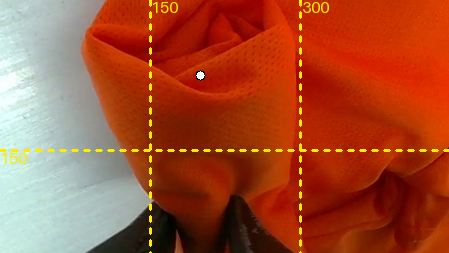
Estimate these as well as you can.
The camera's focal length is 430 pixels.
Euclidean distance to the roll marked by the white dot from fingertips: 4.8cm
